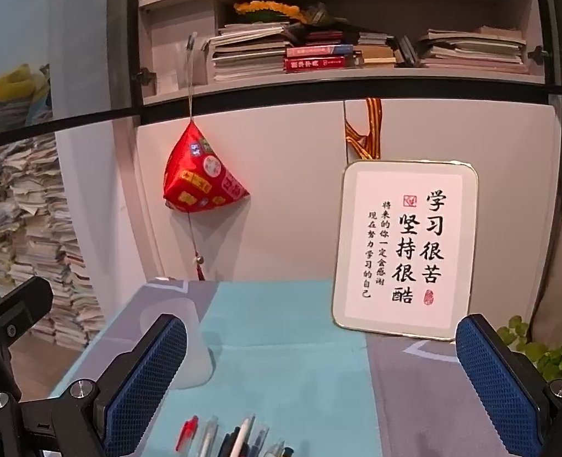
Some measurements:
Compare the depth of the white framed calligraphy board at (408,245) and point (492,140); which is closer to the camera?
The white framed calligraphy board at (408,245), it seems.

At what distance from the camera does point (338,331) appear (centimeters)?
Approximately 46.5 cm.

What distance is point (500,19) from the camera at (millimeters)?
The depth is 704 mm.

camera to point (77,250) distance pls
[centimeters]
Roughly 101.0 cm.

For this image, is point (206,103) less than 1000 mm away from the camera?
Yes.

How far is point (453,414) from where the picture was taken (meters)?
Roughly 0.291 m.

